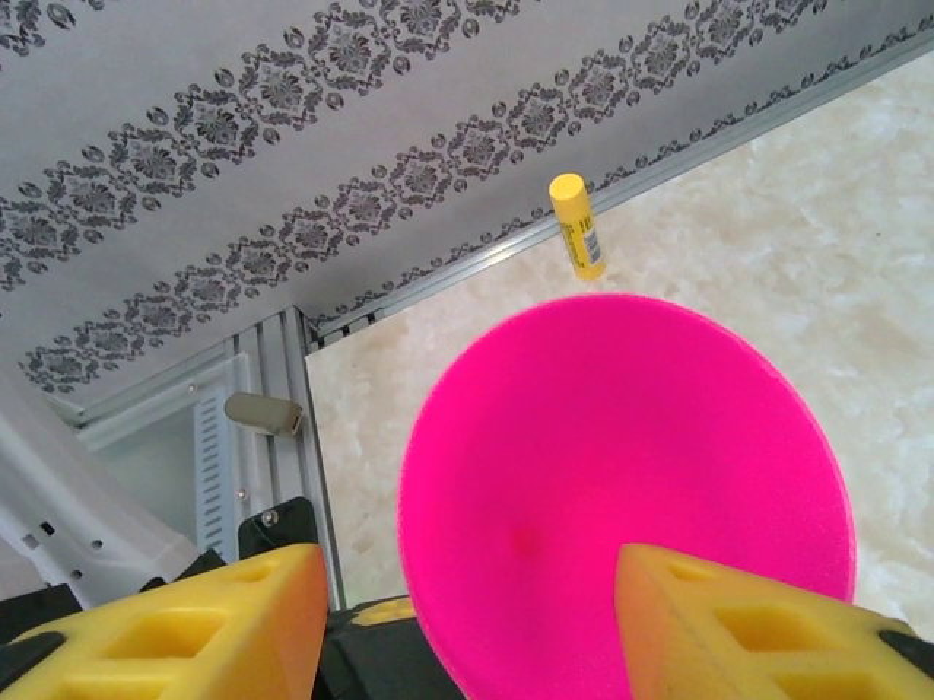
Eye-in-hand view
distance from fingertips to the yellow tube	37.3 centimetres
